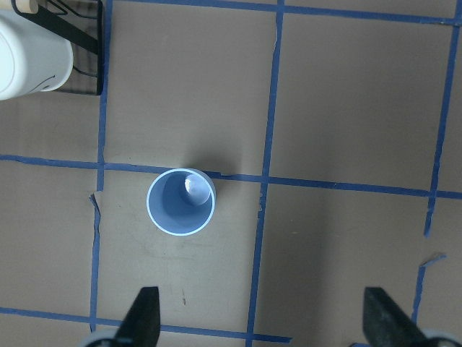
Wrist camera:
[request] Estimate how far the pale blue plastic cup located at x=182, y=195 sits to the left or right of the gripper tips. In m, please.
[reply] For the pale blue plastic cup located at x=182, y=195: 0.088 metres to the left.
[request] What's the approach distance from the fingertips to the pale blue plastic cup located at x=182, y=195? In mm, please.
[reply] 324 millimetres or so.
